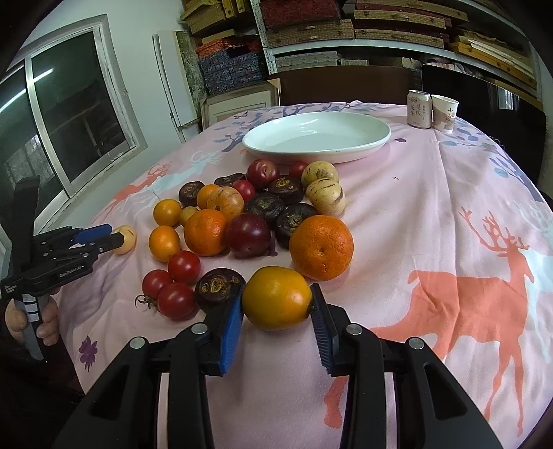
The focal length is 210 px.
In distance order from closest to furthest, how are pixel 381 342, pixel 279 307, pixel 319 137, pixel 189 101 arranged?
pixel 381 342 → pixel 279 307 → pixel 319 137 → pixel 189 101

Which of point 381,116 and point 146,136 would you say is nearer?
point 381,116

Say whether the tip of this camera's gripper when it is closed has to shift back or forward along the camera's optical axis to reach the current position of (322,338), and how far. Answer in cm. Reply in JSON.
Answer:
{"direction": "back", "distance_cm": 5.1}

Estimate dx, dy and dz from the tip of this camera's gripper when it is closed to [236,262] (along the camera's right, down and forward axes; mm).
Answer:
(-38, -13, 57)

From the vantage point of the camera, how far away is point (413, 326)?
0.108 meters

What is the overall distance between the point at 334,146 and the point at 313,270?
0.843ft

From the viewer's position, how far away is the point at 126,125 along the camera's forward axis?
1.004 m

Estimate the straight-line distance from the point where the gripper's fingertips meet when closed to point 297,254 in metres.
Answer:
0.031

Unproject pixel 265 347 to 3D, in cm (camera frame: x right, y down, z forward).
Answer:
(-0.8, 7.1, 12.1)

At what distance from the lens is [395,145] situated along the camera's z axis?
1.009ft

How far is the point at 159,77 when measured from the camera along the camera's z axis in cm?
100.0

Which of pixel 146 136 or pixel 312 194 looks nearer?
pixel 312 194

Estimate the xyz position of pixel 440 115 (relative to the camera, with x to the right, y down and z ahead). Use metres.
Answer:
(0.372, -0.275, 0.322)

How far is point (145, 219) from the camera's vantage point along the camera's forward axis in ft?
0.905

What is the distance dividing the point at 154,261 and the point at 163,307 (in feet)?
0.292

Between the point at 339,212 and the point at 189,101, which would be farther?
the point at 189,101

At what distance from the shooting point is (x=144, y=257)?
215 mm

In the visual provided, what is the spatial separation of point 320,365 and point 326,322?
0.049m

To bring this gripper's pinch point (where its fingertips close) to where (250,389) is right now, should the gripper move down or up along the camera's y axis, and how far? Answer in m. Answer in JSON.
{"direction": "down", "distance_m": 0.054}

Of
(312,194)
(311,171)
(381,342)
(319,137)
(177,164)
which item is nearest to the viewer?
(381,342)

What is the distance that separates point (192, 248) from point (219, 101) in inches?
59.12

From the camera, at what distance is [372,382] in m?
0.046

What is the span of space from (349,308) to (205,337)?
0.095 meters

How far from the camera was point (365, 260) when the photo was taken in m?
0.159

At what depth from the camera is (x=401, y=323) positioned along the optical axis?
11.2cm

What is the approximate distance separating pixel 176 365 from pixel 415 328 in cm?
13.3

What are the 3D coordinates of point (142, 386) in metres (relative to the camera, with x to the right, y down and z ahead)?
(-0.041, 0.046, 0.042)
